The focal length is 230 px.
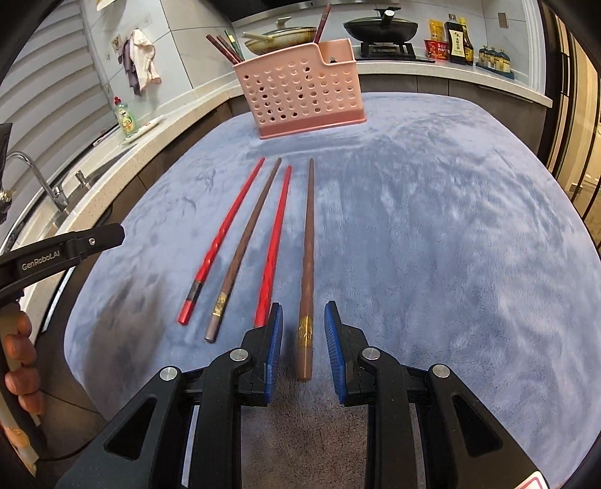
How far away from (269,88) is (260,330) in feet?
1.132

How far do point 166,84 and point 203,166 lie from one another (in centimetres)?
73.1

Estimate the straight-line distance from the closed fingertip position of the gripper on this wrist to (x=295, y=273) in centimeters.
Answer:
4.6

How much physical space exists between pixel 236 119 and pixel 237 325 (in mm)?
571

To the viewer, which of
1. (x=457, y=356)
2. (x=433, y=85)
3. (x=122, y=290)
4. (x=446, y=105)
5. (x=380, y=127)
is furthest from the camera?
(x=433, y=85)

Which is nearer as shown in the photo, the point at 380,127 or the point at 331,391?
the point at 331,391

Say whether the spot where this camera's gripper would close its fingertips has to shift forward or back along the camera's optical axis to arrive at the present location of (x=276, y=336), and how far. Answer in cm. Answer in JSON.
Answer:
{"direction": "back", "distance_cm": 3.5}

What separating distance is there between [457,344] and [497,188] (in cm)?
17.3

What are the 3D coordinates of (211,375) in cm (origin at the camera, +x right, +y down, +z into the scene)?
(-3.0, 4.1, 6.5)

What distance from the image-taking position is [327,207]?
20.6cm

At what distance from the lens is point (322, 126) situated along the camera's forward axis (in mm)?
332

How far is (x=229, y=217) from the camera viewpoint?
9.02 inches

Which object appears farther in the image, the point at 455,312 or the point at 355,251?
the point at 355,251

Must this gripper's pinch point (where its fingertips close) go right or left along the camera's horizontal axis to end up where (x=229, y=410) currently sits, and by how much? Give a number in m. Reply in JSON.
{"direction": "left", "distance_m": 0.022}

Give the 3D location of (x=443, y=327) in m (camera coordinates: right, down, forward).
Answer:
(0.084, 0.044, 0.115)

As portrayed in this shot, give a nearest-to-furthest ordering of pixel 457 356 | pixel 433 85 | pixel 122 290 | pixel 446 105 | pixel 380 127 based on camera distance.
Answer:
pixel 457 356, pixel 122 290, pixel 380 127, pixel 446 105, pixel 433 85

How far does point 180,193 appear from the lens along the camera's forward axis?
1.029ft

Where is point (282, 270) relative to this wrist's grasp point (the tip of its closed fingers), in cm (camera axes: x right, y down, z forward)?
(-1.5, -2.3, 4.5)

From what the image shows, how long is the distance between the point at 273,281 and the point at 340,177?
131mm

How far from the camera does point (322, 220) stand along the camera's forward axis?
7.74 inches

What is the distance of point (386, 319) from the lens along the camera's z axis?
0.130 m

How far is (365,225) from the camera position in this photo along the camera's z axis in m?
0.181

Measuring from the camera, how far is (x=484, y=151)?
0.212 metres

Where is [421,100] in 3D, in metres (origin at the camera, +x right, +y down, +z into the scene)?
(0.253, -0.321, 0.366)

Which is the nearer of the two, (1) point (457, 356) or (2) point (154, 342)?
(1) point (457, 356)

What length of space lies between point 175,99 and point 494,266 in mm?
1085

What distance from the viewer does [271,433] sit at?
0.332 feet
